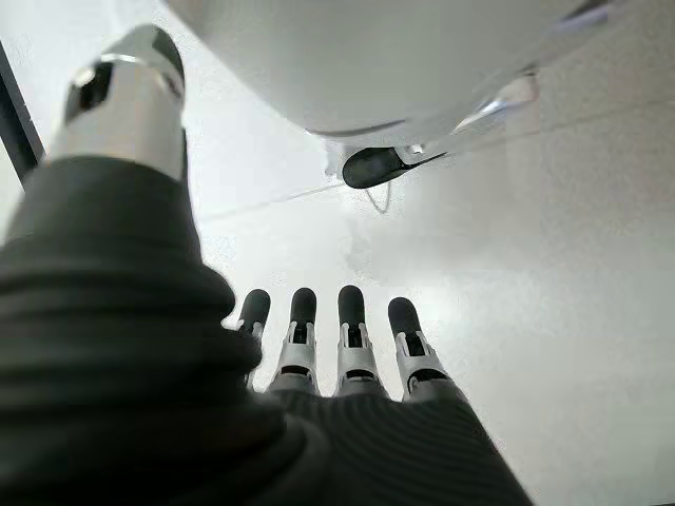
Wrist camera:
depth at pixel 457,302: 59.1 centimeters
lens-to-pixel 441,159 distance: 52.8 centimeters
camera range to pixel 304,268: 60.9 centimeters
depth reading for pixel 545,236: 53.8 centimeters
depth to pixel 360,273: 59.9 centimeters
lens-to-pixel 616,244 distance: 52.3 centimeters
